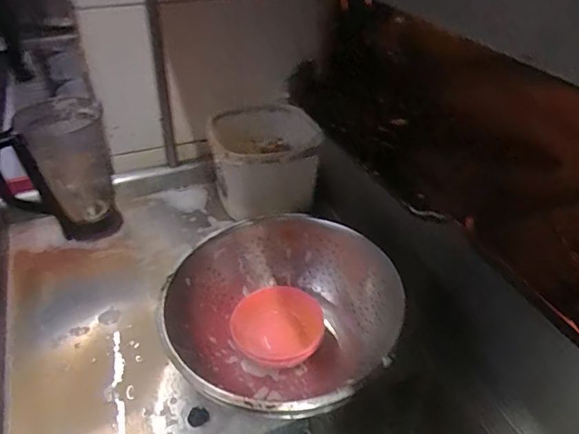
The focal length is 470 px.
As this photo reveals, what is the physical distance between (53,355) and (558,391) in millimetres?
830

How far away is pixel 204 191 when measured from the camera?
3.484 ft

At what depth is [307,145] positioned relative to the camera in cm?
89.2

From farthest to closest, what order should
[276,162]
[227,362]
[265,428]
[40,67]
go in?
1. [40,67]
2. [276,162]
3. [227,362]
4. [265,428]

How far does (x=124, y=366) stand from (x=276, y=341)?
0.769ft

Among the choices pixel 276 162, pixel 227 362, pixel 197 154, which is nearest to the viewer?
pixel 227 362

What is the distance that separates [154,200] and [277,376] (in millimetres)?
527

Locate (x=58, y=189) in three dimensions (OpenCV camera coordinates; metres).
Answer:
(-0.421, -0.050, 0.851)

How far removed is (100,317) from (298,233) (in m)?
0.352

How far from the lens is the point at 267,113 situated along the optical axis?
1.039 metres

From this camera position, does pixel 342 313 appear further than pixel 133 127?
No

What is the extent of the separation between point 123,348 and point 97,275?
0.209 m

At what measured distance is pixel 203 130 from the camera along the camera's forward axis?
3.352ft

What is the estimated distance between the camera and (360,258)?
710mm

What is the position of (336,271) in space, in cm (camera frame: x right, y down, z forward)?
(7.6, 8.8, 75.4)

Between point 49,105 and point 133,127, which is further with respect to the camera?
point 133,127

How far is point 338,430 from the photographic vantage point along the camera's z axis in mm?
786

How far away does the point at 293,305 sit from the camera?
71.8 centimetres

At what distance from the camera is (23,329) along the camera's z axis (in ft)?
2.579

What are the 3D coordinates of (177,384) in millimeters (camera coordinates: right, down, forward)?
(-164, 245, 686)

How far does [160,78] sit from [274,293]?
53.1cm

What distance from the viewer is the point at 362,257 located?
70.5cm

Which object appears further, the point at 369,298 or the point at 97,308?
the point at 97,308
